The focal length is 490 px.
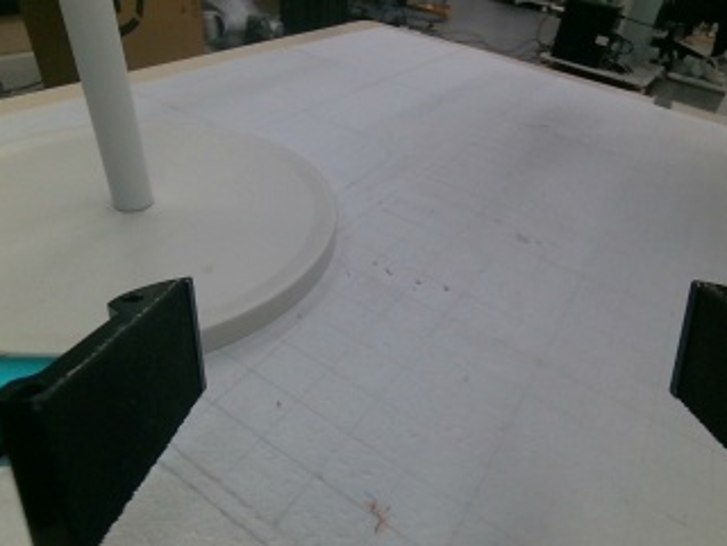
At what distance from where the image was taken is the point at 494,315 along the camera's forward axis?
0.241 metres

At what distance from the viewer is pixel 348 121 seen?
42.9 centimetres

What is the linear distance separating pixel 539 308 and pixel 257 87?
35.0 centimetres

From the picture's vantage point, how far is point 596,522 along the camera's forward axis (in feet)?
0.527

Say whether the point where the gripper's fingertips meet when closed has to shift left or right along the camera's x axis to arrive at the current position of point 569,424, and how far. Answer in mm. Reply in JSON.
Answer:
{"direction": "right", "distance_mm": 67}

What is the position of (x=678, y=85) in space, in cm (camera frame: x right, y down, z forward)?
(203.4, -121.3, 306.5)

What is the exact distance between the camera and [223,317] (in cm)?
20.5

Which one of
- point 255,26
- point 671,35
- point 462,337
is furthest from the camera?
point 671,35

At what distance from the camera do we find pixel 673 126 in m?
0.540

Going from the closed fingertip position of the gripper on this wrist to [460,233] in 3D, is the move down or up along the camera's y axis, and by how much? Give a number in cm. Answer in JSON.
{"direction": "up", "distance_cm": 3.2}

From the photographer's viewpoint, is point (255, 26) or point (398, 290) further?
point (255, 26)

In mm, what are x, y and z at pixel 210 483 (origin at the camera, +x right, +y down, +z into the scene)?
(-49, 67, 160)

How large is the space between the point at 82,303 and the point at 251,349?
69 millimetres

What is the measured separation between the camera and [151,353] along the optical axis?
82mm

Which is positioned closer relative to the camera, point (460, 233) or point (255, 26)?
point (460, 233)

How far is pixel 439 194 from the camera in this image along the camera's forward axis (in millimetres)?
340

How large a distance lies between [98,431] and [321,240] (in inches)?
7.63

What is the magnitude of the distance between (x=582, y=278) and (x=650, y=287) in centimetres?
4.1

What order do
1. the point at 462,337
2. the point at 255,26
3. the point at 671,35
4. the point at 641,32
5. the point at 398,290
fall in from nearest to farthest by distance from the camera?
1. the point at 462,337
2. the point at 398,290
3. the point at 255,26
4. the point at 641,32
5. the point at 671,35

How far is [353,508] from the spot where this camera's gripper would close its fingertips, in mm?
83

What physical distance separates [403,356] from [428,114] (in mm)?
321

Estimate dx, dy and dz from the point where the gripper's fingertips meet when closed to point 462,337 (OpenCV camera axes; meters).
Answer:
(0.030, 0.022, 0.113)

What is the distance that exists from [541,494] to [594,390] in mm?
62

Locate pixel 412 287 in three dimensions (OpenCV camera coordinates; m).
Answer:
(0.025, 0.008, 0.252)

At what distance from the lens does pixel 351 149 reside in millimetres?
383

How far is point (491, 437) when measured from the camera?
7.22 inches

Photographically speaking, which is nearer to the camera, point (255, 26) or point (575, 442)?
point (575, 442)
